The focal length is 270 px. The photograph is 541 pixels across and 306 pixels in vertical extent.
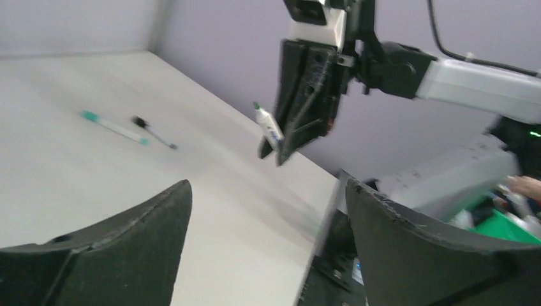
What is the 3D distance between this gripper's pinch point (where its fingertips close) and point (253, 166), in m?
0.491

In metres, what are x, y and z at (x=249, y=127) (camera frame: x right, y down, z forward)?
(-0.064, -0.073, 0.772)

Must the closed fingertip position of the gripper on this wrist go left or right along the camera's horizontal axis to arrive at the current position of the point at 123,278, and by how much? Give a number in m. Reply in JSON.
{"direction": "left", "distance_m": 0.043}

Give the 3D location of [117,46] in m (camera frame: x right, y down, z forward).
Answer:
(-0.430, -0.299, 0.757)

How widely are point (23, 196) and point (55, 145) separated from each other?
10.8cm

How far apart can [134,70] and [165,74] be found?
0.084m

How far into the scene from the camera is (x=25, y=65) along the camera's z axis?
1.770 feet

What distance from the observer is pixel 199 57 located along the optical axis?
0.858 m

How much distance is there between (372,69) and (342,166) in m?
0.513

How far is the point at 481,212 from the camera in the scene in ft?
2.339

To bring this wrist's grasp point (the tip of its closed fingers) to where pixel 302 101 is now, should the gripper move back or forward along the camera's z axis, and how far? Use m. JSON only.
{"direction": "forward", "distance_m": 0.132}

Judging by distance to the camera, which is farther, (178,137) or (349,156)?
(349,156)

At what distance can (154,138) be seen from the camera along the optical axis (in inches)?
21.74

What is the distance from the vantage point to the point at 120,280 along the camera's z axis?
0.260 ft

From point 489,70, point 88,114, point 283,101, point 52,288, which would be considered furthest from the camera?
point 88,114

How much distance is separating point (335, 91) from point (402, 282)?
24.3 centimetres

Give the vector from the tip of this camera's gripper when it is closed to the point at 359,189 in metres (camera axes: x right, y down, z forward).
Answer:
(0.043, -0.001, -0.020)

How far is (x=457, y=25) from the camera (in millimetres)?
620

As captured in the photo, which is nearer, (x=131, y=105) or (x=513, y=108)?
(x=513, y=108)

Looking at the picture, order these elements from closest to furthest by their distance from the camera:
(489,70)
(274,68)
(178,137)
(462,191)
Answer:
(489,70) → (462,191) → (178,137) → (274,68)

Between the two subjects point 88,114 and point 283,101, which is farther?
point 88,114

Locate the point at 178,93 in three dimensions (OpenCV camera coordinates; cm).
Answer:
(-25.2, -16.3, 73.6)

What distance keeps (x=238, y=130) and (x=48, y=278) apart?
0.691 metres

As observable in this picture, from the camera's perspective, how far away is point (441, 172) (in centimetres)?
43.3

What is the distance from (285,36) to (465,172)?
1.804ft

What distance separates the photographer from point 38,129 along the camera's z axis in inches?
17.27

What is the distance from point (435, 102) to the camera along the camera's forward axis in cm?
68.5
